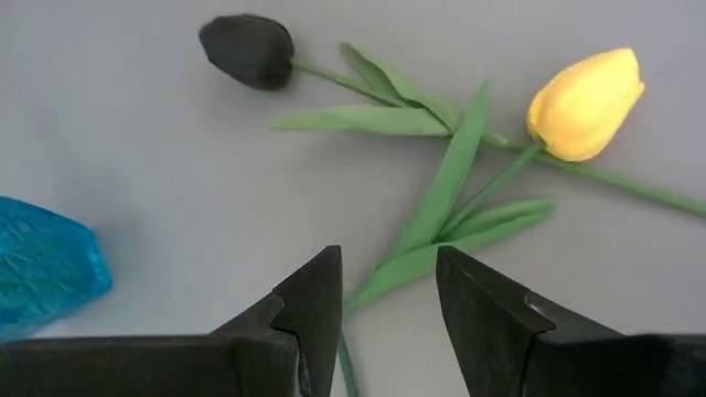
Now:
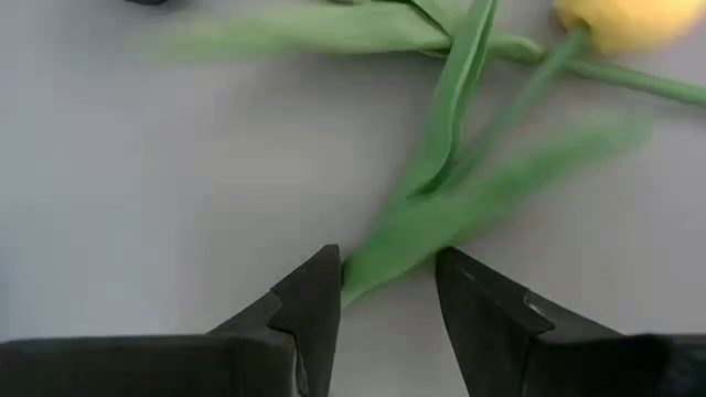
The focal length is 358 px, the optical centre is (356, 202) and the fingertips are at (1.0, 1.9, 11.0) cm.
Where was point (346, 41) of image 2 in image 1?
[385, 127]
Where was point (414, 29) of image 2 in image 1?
[428, 124]
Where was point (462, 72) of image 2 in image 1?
[461, 156]
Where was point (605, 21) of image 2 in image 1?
[555, 142]
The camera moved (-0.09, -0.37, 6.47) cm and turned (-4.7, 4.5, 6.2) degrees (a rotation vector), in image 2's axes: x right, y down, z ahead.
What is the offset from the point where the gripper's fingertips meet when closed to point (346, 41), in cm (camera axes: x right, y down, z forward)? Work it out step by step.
Match in image 1: (385, 127)
Lens distortion: small
With the camera's turn undone = (385, 127) rotated by (4.7, -4.5, -6.2) degrees = (347, 95)
Shift in y = 95 - 41 = 54 px
Pixels from centre = 95 - 202 = -107 px
Depth = (focal length * move down - pixels from centre * move ahead) / shift = (358 * (-0.37) - (-107) * 6.47) / 54 = (-132.46 - (-692.29)) / 54 = 559.83 / 54 = 10.4 cm
Right of the camera = (x - centre x) * depth / focal length = (346 - 356) * 10.4 / 358 = -0.3 cm
Down from the camera = (y - centre y) * depth / focal length = (41 - 202) * 10.4 / 358 = -4.7 cm
Offset = (right, down, depth) - fingertips = (-0.3, -4.7, 10.4) - (1.0, 1.9, 11.0) = (-1.3, -6.6, -0.6) cm
Is that point where the fingertips would close? no
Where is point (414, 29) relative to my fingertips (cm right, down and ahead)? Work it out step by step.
Match in image 1: (428, 124)
Lens distortion: small
With the camera's turn undone = (428, 124) rotated by (4.7, -4.5, -6.2) degrees = (390, 88)
Shift in y = 88 - 29 = 59 px
Pixels from centre = 88 - 202 = -114 px
Depth = (focal length * move down - pixels from centre * move ahead) / shift = (358 * (-0.37) - (-114) * 6.47) / 59 = (-132.46 - (-737.58)) / 59 = 605.12 / 59 = 10.3 cm
Right of the camera = (x - centre x) * depth / focal length = (414 - 356) * 10.3 / 358 = 1.7 cm
Down from the camera = (y - centre y) * depth / focal length = (29 - 202) * 10.3 / 358 = -5.0 cm
Offset = (right, down, depth) - fingertips = (1.7, -5.0, 10.3) - (1.0, 1.9, 11.0) = (0.7, -6.9, -0.7) cm
Is that point where the fingertips would close? no
